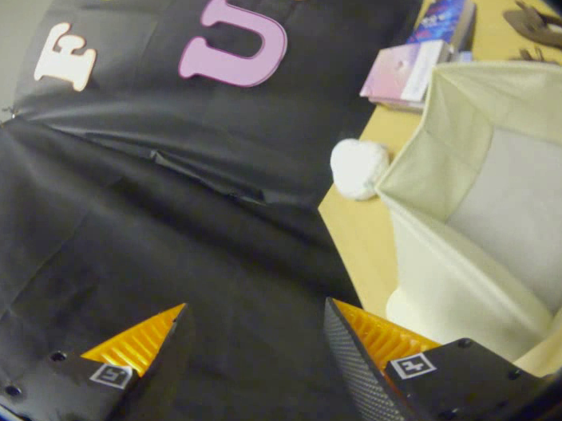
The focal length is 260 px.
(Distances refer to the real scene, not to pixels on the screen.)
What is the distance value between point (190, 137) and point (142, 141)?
15.7cm

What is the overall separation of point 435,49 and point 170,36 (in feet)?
2.19

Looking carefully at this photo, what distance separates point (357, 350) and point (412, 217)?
20.3 centimetres

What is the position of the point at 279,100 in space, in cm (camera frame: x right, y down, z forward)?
(0.2, -36.3, 69.5)

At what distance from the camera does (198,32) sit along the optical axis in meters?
0.54

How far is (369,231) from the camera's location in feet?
1.75

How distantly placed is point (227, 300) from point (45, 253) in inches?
16.39

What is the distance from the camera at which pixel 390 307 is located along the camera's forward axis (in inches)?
14.95

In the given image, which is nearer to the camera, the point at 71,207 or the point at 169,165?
the point at 71,207

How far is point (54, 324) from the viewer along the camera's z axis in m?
0.28

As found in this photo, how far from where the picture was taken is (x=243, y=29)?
555 millimetres

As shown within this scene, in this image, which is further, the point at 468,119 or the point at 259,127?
the point at 259,127

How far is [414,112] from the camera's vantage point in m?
0.47

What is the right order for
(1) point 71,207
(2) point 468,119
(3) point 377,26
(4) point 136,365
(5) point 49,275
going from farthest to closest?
1. (3) point 377,26
2. (1) point 71,207
3. (5) point 49,275
4. (2) point 468,119
5. (4) point 136,365

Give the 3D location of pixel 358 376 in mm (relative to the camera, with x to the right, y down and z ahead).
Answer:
(31, 73, 78)

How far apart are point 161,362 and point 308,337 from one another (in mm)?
469

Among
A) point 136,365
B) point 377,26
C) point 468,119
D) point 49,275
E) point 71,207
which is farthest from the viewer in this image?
point 377,26

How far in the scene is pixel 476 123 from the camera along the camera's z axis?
9.91 inches

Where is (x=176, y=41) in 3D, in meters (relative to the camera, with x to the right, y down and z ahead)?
(-0.283, -0.549, 0.542)

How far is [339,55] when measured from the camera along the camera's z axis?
632 millimetres

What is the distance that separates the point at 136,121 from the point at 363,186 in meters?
0.67

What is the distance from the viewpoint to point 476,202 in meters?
0.28

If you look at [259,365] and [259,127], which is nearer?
[259,365]
